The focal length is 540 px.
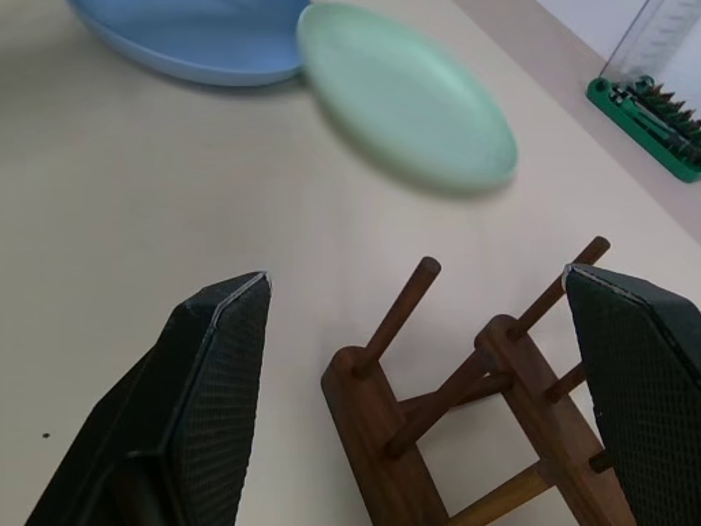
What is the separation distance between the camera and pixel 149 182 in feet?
0.960

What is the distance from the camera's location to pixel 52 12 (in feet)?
1.156

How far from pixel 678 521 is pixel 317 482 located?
175 millimetres

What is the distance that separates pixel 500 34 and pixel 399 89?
0.822 ft

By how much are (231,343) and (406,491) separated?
15.9cm

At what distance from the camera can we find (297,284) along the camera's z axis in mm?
281

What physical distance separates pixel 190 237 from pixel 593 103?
489mm

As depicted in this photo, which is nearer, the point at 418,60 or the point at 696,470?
the point at 696,470

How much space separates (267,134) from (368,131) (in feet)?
0.254

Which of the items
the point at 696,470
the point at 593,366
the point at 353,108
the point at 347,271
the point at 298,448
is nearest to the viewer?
the point at 696,470

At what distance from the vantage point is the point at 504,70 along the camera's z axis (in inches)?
21.70

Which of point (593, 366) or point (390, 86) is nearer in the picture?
point (593, 366)

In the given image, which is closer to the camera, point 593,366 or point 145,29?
point 593,366

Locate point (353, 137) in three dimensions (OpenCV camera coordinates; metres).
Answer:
(0.002, -0.089, 0.379)

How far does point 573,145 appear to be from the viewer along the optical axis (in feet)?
1.614

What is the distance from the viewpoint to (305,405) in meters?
0.242

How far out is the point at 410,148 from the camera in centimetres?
39.1

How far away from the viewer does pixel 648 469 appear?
72mm

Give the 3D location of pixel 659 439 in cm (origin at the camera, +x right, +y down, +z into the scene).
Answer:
(4.1, 2.3, 7.0)

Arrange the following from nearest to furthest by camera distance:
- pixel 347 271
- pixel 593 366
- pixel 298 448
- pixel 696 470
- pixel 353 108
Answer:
pixel 696 470 → pixel 593 366 → pixel 298 448 → pixel 347 271 → pixel 353 108

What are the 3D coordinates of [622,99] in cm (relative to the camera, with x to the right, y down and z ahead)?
(30.2, -18.2, 58.2)

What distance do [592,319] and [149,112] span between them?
0.992 ft

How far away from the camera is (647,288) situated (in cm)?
8.1
